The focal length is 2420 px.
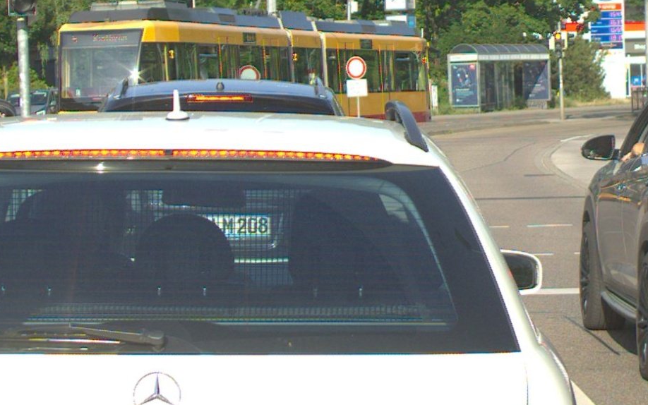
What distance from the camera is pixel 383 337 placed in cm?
454

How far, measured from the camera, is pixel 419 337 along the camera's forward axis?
458 centimetres

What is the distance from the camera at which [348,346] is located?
452cm

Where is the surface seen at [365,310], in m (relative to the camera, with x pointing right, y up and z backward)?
(0.08, -0.20, -4.58)

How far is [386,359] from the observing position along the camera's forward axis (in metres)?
4.54

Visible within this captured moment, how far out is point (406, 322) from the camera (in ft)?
14.9

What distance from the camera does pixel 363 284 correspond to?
14.6ft

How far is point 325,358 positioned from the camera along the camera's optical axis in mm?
4428

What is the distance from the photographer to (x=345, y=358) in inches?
176

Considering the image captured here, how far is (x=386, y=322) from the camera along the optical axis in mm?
4525
